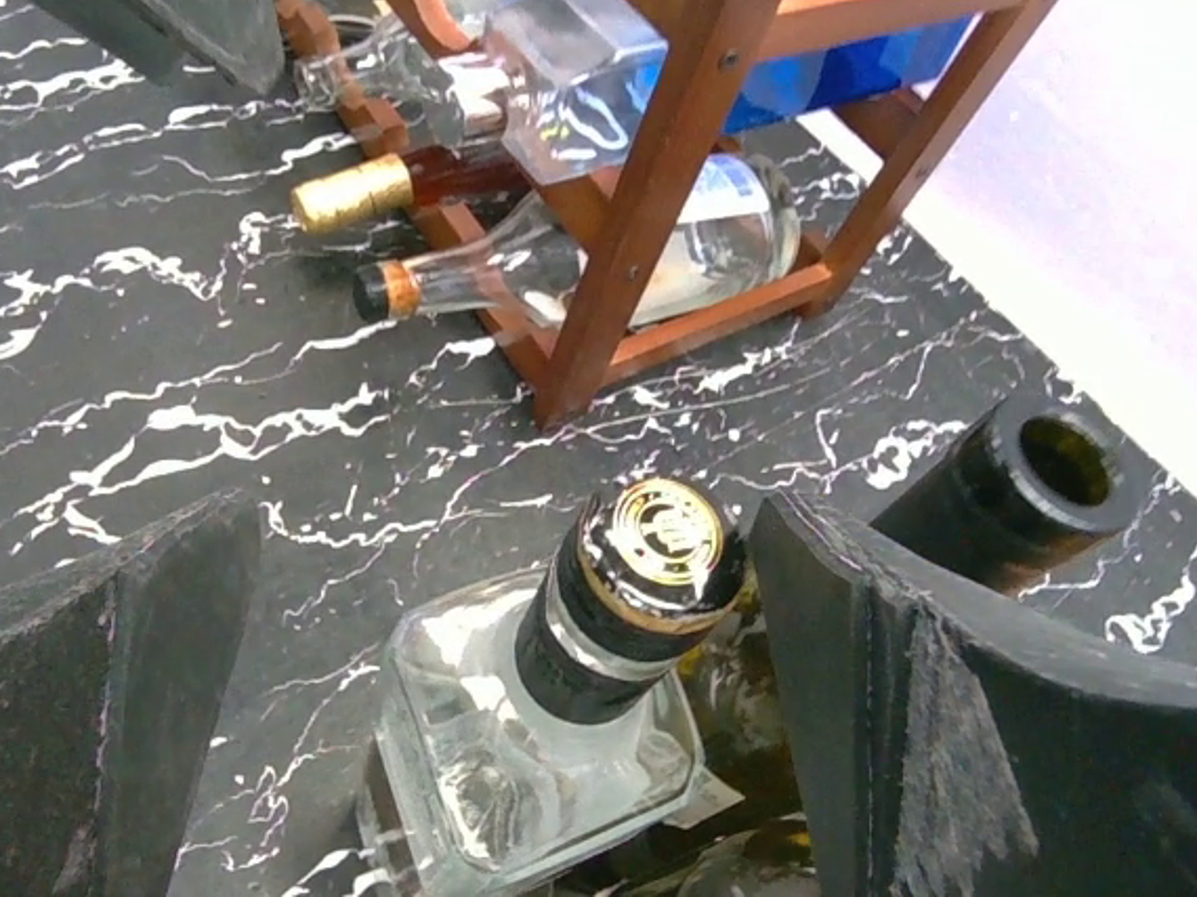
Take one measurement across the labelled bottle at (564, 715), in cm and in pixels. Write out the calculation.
True size ≈ 6.5 cm
Edges: (481, 582), (635, 828)
Size in pixels = sqrt((635 - 481)^2 + (828 - 582)^2) = 290 px
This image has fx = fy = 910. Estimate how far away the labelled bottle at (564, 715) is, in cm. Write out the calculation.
Depth = focal length * true size / size in pixels = 910 * 6.5 / 290 = 20.4 cm
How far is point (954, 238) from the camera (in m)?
0.66
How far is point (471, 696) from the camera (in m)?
0.19
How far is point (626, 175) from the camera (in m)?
0.36
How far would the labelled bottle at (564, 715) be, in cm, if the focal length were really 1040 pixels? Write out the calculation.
Depth = focal length * true size / size in pixels = 1040 * 6.5 / 290 = 23.3 cm
